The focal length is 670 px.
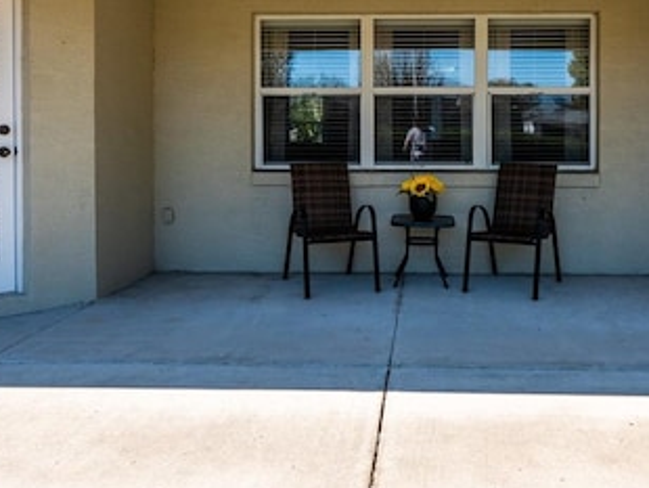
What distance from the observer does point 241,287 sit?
5.06 m

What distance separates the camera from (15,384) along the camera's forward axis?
3.27m

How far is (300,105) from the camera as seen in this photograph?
17.9 feet

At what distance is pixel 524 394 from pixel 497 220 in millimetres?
2342

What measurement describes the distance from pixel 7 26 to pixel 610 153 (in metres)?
4.37

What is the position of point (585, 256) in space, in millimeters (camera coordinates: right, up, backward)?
(2093, -100, -5192)

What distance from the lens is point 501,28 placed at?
513 centimetres

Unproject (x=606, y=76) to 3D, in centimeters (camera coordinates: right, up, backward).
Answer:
(225, 133, -499)

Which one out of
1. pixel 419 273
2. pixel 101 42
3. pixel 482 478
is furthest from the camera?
pixel 419 273

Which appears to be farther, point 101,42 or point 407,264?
point 407,264

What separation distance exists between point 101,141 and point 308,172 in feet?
4.79

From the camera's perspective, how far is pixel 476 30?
202 inches

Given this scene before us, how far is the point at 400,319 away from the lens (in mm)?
4116

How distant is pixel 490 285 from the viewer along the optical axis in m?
4.92

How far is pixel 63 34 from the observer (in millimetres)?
4408

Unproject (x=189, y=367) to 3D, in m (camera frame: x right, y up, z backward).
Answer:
(-0.63, -0.57, -3.39)

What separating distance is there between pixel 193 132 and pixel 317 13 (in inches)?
54.9

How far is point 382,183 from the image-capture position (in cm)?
541

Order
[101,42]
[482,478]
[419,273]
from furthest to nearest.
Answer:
1. [419,273]
2. [101,42]
3. [482,478]

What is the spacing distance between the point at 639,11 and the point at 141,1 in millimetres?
3907

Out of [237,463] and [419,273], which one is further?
[419,273]

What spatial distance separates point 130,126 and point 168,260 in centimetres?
117
